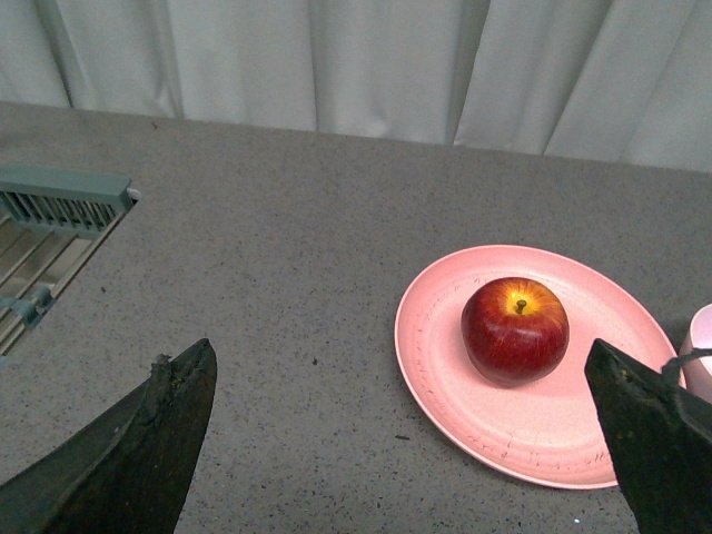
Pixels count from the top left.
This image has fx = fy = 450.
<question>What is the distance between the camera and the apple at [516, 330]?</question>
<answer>313 millimetres</answer>
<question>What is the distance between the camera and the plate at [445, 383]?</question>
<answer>358 millimetres</answer>
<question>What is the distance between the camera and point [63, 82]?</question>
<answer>682 millimetres</answer>
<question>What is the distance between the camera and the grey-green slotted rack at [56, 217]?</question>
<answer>579 millimetres</answer>
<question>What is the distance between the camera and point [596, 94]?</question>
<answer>554 millimetres</answer>
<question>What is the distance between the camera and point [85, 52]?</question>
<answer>632 millimetres</answer>
